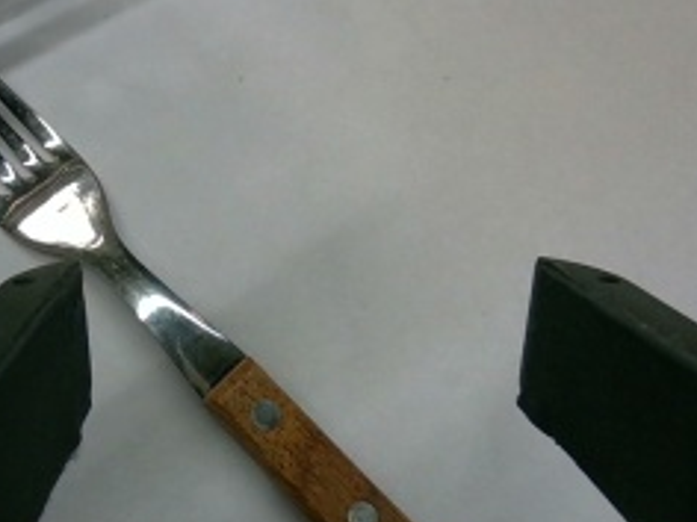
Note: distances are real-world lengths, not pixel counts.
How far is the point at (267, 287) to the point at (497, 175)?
~6.9 centimetres.
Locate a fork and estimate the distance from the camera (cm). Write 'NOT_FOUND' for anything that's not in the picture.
(75, 216), 13.5 centimetres
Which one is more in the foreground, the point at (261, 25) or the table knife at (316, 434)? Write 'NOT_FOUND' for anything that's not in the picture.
NOT_FOUND
